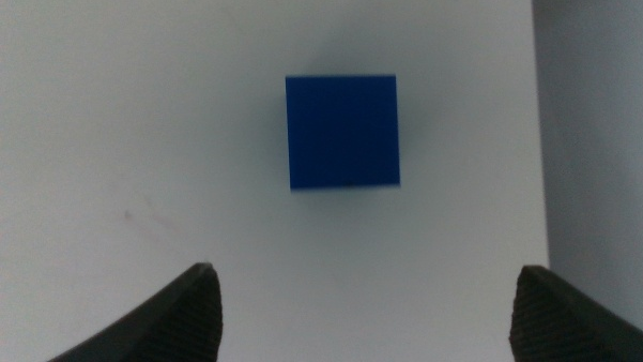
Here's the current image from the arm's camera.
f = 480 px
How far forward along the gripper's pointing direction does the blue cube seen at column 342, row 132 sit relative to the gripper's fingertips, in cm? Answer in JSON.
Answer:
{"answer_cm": 11.3}
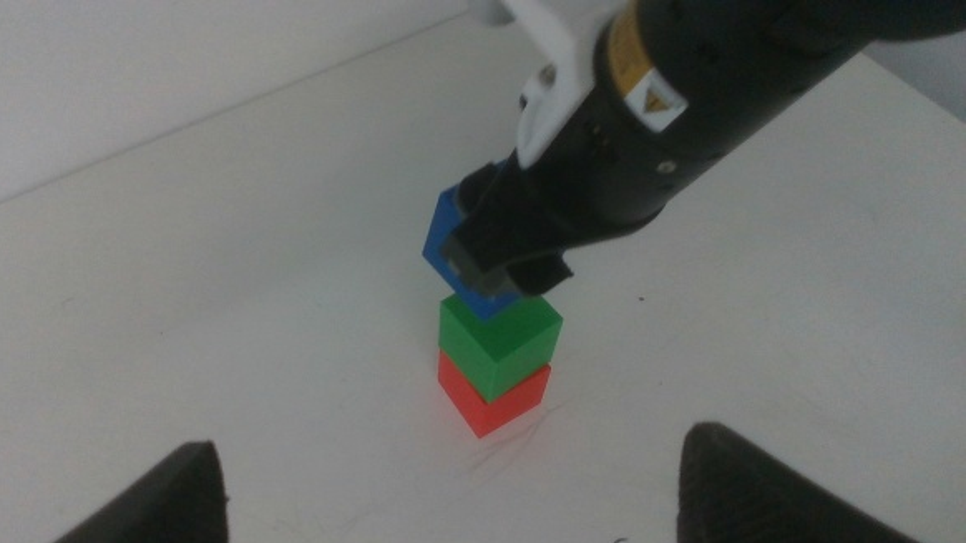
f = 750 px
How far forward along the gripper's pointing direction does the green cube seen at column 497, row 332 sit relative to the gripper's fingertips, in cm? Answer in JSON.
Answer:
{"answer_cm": 27.3}
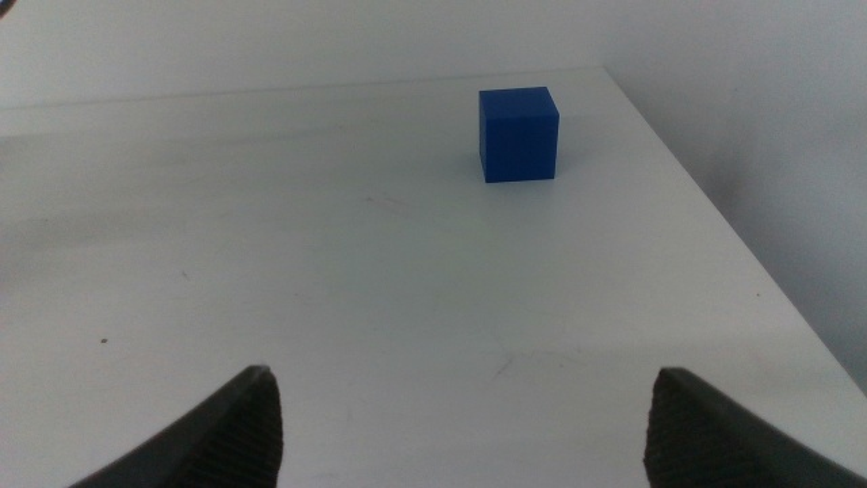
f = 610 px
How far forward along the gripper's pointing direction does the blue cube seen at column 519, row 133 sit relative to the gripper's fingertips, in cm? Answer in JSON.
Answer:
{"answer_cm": 32.7}
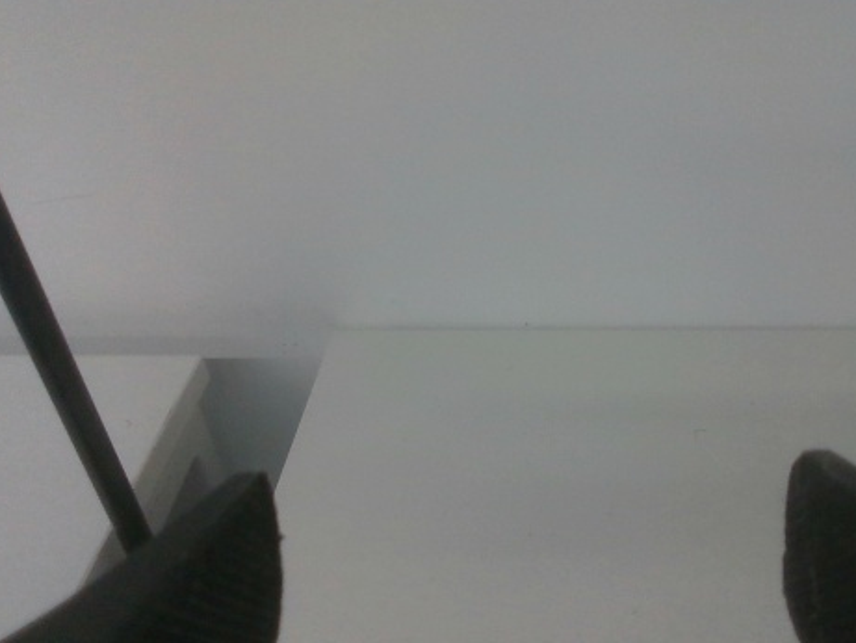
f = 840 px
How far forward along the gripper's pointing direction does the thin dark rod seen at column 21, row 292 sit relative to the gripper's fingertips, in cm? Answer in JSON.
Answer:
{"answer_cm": 20.9}
